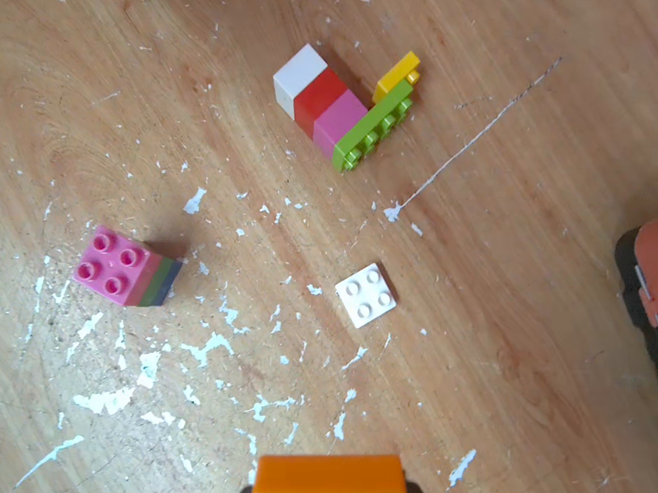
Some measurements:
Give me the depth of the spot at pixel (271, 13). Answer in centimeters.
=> 30.8 cm
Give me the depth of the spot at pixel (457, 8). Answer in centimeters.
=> 31.7 cm
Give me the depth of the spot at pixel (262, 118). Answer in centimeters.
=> 29.7 cm
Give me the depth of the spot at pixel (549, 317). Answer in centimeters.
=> 28.8 cm
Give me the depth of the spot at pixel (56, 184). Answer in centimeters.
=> 28.2 cm
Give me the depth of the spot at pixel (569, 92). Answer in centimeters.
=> 31.3 cm
